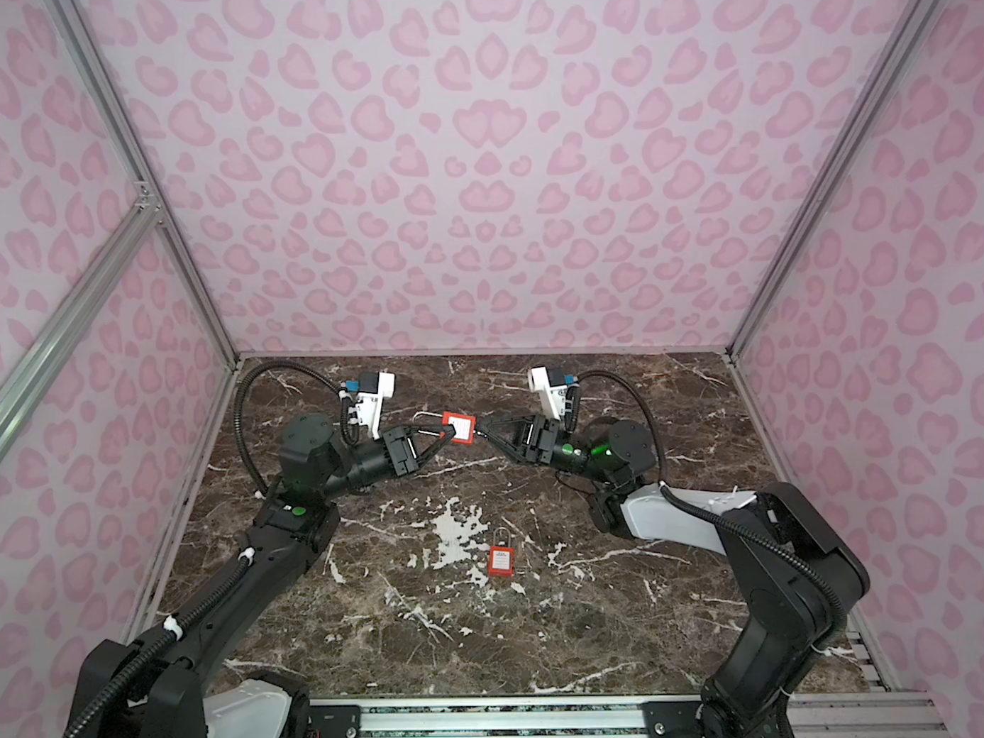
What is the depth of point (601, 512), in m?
0.713
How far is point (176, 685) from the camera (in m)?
0.405
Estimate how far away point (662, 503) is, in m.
0.636
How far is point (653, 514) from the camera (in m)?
0.651
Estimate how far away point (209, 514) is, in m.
0.979
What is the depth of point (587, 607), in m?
0.863
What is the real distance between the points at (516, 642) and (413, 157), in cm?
82.7
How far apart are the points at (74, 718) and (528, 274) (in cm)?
97.5
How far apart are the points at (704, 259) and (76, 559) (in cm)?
122.7
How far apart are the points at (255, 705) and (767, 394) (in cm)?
113.2
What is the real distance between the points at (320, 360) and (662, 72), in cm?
86.1
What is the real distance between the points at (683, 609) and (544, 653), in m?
0.242
